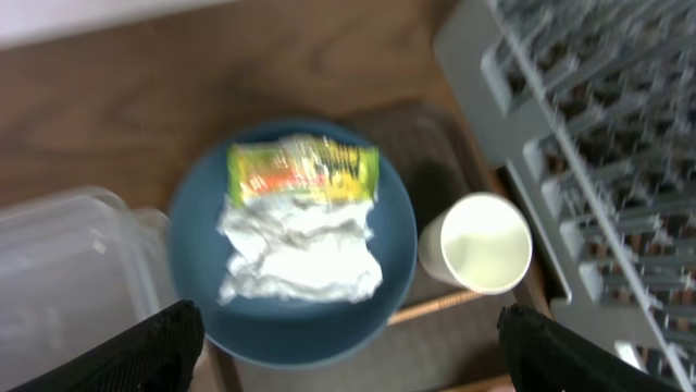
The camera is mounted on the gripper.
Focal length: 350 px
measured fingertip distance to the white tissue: 22.2 centimeters
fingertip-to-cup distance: 24.1 centimeters
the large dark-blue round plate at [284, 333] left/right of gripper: left
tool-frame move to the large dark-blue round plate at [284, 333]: left: 5.7 centimeters, down: 16.6 centimeters, forward: 14.9 centimeters
